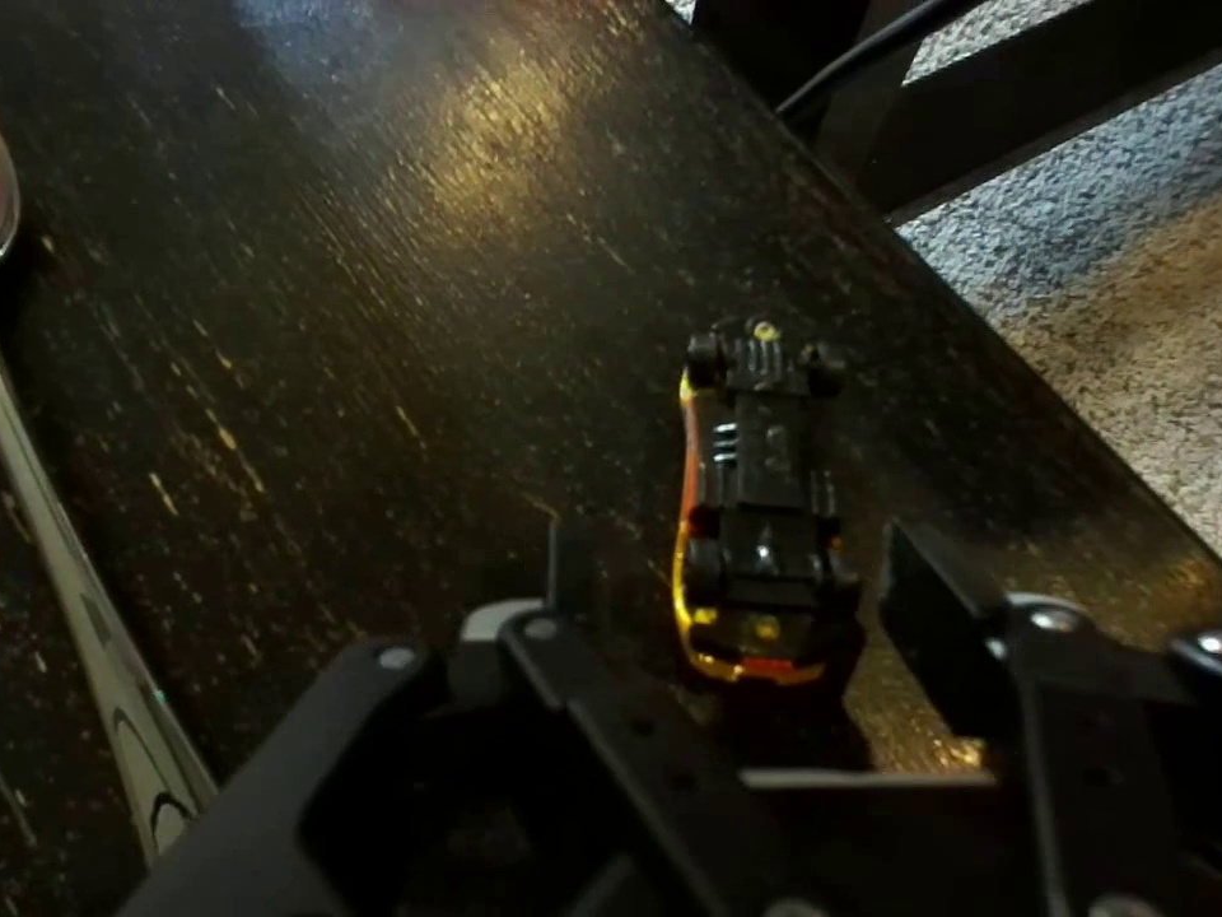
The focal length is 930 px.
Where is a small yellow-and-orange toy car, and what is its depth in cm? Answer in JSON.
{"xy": [761, 496], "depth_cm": 16.6}
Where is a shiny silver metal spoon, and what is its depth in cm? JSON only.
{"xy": [12, 426], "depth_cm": 17.7}
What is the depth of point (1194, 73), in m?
0.677
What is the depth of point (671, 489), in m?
0.190
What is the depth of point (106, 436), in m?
0.187
